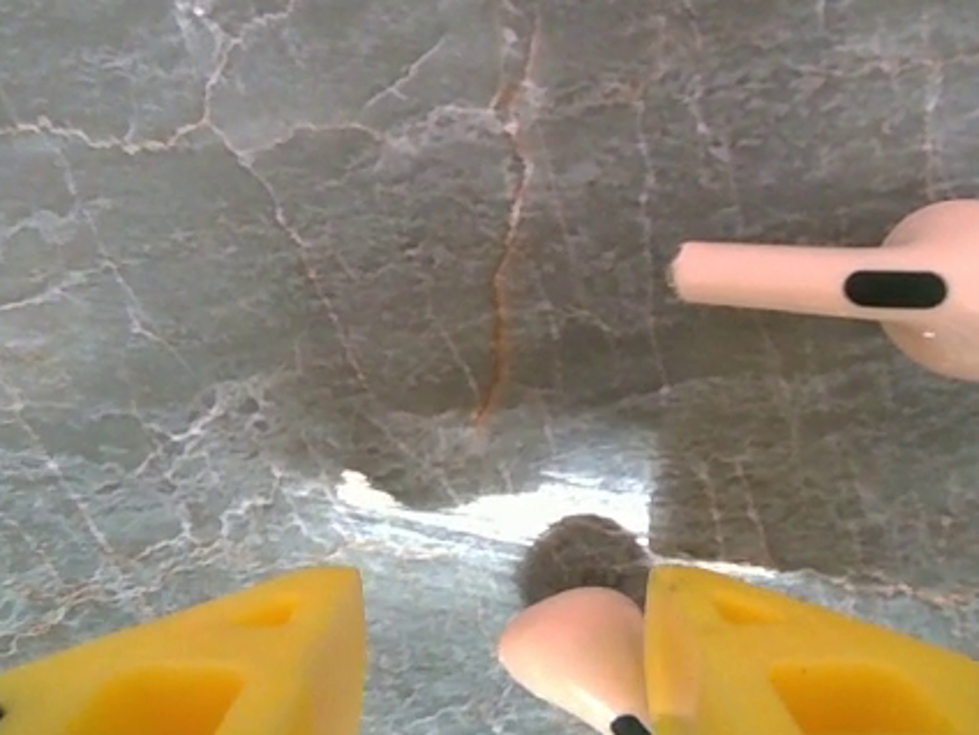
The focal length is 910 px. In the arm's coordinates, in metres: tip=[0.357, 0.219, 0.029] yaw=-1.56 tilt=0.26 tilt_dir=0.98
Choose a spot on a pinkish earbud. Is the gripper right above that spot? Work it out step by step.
Pinkish earbud: at (580, 655)
Going straight down, the gripper lands at: (525, 541)
Offset right in the picture ~ 0.007 m
Offset up in the picture ~ -0.009 m
Picture right, in the arm's axes = (cos(yaw), sin(yaw)) = (cos(-1.56), sin(-1.56)) = (0.011, -1.000)
Picture up, in the arm's axes = (-sin(yaw), cos(yaw)) = (1.000, 0.011)
Move = offset right * picture right + offset up * picture up = 0.007 * (0.011, -1.000) + (-0.009) * (1.000, 0.011) = (-0.009, -0.007) m
Goal = tip + move = (0.357, 0.219) + (-0.009, -0.007) = (0.348, 0.212) m
Length of the move = sqrt((-0.009)**2 + (-0.007)**2) = 0.011 m
Lined up (within 0.02 m)? 0.011 < 0.02, so yes
